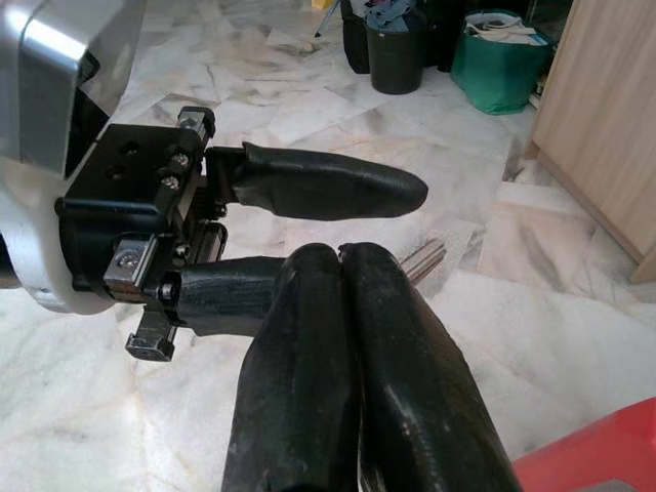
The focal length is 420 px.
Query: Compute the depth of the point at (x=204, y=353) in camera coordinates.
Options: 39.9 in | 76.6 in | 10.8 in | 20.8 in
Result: 39.9 in
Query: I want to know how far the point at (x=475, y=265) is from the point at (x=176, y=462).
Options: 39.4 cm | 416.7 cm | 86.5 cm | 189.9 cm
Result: 86.5 cm
